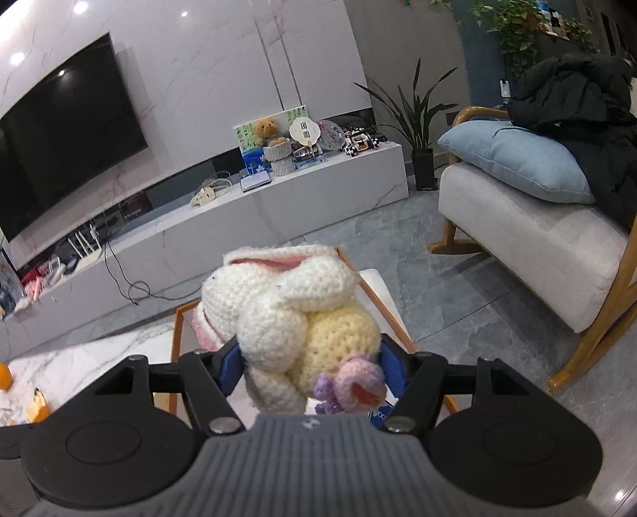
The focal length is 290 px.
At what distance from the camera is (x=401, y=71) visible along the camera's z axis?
1.363 metres

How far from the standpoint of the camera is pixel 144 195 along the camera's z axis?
4.653 feet

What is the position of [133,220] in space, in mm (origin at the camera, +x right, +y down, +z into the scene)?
(-1015, -263, 1448)

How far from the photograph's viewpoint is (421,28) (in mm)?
1232

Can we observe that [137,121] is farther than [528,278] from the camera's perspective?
Yes

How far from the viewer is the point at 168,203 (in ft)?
4.881

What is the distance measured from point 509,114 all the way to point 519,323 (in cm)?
59.4

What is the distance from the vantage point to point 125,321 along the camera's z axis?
4.258ft

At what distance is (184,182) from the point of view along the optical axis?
1461mm

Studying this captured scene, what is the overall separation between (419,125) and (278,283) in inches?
61.79

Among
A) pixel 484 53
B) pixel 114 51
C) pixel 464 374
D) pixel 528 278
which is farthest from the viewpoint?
pixel 484 53

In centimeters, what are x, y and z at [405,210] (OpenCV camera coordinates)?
(46.5, -28.7, 143.8)

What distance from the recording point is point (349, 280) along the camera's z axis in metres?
0.118

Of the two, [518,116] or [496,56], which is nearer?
[518,116]

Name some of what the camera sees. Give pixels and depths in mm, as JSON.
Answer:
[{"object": "TV bench", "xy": [279, 199], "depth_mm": 1368}, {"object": "white crocheted bunny", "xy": [287, 314], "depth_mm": 109}, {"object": "armchair", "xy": [538, 239], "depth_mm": 459}, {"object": "potted plant", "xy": [418, 119], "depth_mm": 1350}]

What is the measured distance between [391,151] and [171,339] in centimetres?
131.9

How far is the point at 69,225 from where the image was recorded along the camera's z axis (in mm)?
1307

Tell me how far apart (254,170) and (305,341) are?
151.8cm
